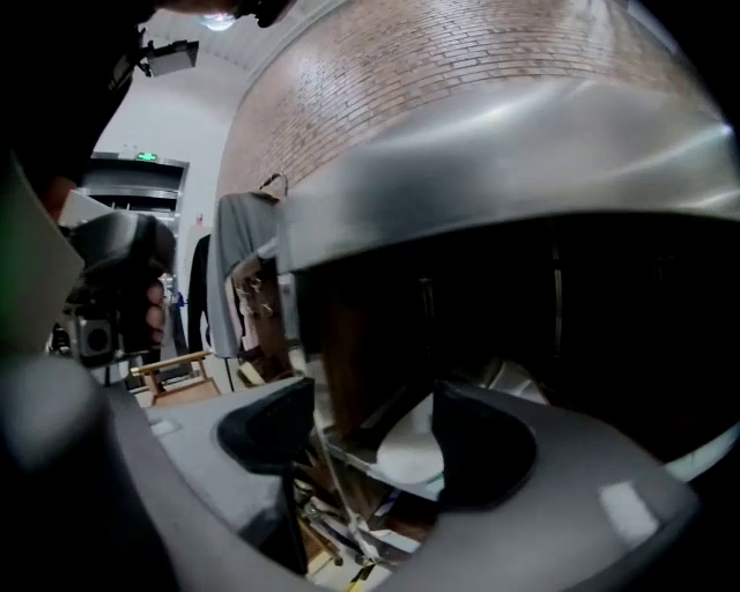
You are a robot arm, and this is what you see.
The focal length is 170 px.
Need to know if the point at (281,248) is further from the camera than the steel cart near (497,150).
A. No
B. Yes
B
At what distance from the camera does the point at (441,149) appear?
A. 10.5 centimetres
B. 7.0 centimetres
B
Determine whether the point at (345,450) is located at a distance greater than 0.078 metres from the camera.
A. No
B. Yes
B
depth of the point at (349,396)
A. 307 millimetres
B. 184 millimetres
B
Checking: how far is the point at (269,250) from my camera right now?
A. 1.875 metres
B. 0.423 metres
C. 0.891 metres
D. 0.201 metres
D
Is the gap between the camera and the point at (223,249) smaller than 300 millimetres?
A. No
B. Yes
A
